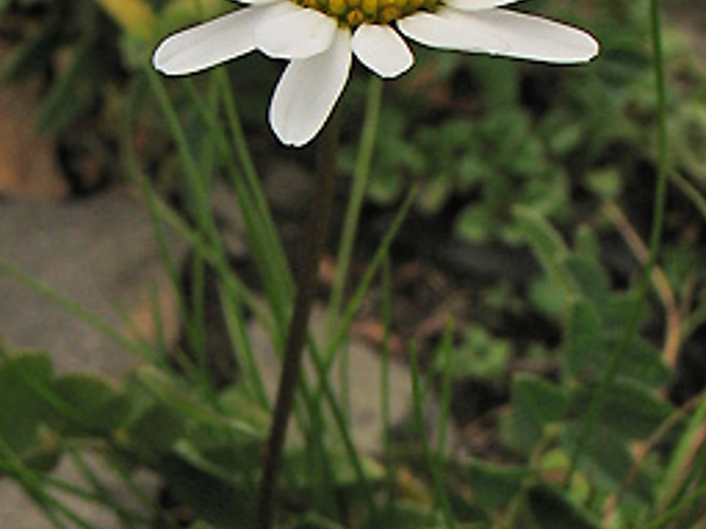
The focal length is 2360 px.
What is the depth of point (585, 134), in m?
0.337
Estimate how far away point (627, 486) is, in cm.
26.8
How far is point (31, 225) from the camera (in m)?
0.333
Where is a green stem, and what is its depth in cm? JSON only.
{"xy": [286, 402], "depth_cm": 22.0}
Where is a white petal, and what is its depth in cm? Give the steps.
Position in the image: (502, 34)
Edges: (400, 26), (596, 45)
Apparent size = sqrt((596 - 400)^2 + (45 - 26)^2) = 197 px
Actual size: about 1.6 cm
Distance from the camera = focal length * actual size / apparent size = 2360 * 1.6 / 197 = 19.2 cm
